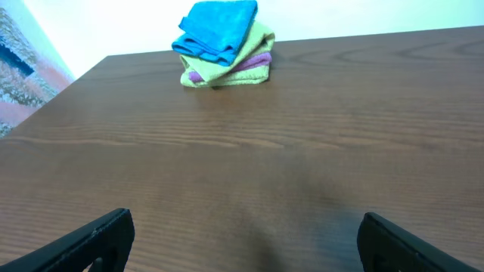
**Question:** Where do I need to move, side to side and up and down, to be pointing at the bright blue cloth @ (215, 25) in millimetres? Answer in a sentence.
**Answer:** The gripper is lined up with the bright blue cloth once it moves 50 millimeters to the left and 58 millimeters up.

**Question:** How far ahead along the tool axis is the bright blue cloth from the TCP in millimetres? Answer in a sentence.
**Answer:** To be level with the bright blue cloth, the gripper must still advance 401 millimeters.

